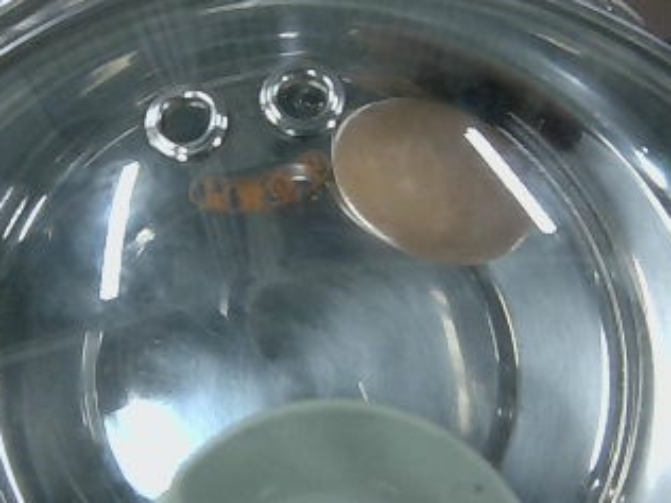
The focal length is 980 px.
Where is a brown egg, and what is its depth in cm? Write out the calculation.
Location: (423, 172)
Endpoints: (357, 220), (503, 143)
Apparent span = sqrt((503 - 357)^2 + (220 - 143)^2) = 165 px
True span ≈ 4.7 cm
Depth = focal length * true span / apparent span = 980 * 4.7 / 165 = 27.9 cm
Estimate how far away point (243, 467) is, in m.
0.168
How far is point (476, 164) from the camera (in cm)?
26.0
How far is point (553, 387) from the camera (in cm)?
28.4
